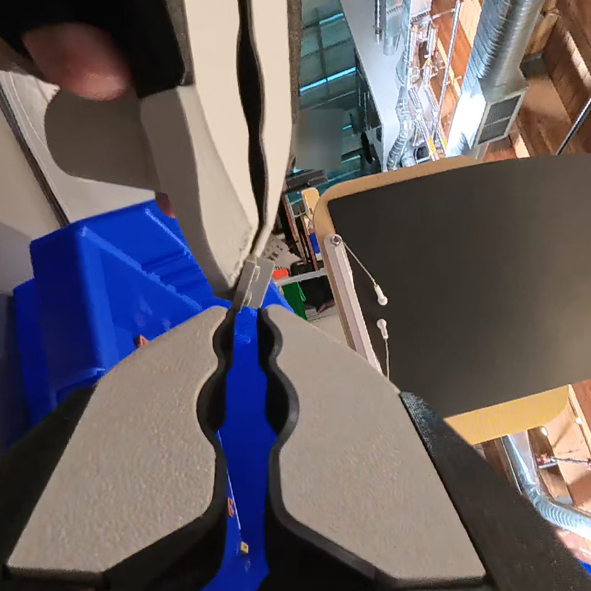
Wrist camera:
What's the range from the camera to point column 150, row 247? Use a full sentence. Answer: The camera sees point column 150, row 247 at a depth of 23.1 cm.
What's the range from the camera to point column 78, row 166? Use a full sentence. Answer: The camera sees point column 78, row 166 at a depth of 13.7 cm.
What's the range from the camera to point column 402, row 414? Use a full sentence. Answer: The camera sees point column 402, row 414 at a depth of 9.2 cm.
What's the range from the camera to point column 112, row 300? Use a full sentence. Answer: The camera sees point column 112, row 300 at a depth of 26.3 cm.
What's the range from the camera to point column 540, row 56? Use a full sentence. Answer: The camera sees point column 540, row 56 at a depth of 507.5 cm.
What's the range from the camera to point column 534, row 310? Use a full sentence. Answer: The camera sees point column 534, row 310 at a depth of 62.1 cm.
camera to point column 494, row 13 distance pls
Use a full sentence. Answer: Point column 494, row 13 appears at a camera distance of 386.3 cm.
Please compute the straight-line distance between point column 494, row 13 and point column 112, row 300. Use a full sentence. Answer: The direct distance between point column 494, row 13 and point column 112, row 300 works out to 435.9 cm.
